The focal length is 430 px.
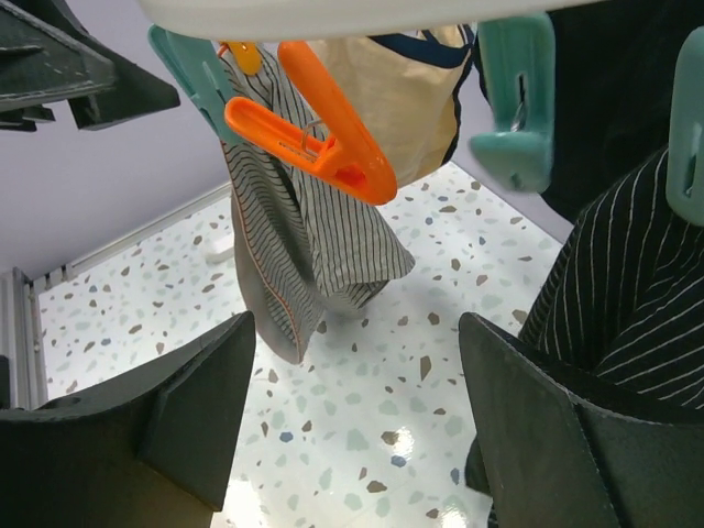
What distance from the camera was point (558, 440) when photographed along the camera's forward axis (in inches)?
3.00

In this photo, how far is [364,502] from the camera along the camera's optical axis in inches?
17.43

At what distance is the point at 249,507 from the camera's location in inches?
18.05

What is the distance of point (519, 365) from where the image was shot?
95mm

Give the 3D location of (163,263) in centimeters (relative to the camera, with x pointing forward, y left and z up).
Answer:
(70.8, 32.4, 1.2)

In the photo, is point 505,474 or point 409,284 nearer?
point 505,474

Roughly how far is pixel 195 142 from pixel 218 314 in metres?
0.348

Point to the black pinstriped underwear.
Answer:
(627, 298)

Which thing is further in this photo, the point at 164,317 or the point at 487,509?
the point at 164,317

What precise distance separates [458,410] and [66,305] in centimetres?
62.9

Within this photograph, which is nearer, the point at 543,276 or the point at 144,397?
the point at 144,397

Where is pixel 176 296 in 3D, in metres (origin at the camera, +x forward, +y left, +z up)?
(0.660, 0.282, -0.039)

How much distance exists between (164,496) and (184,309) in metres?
0.604

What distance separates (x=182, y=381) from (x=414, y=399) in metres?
0.439

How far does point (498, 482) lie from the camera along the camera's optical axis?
10.9 centimetres

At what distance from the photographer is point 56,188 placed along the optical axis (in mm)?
711

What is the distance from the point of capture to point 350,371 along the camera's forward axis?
0.533m

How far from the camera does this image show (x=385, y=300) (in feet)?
1.926
